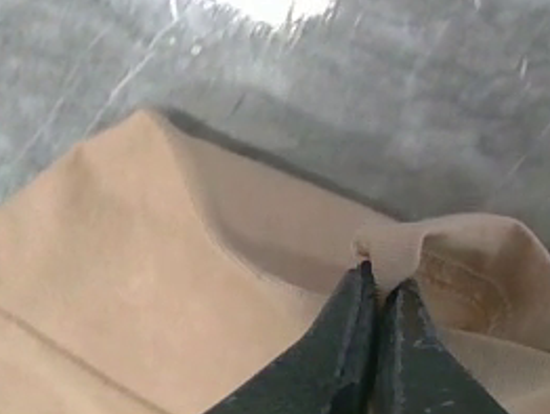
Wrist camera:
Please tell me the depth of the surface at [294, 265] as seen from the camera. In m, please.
0.207 m
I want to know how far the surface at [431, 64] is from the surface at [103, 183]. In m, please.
0.088 m
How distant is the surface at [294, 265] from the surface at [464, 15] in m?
0.076 m
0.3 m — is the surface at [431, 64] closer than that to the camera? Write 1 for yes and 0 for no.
1
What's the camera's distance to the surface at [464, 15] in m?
0.203 m
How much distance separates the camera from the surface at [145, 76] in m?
0.213 m
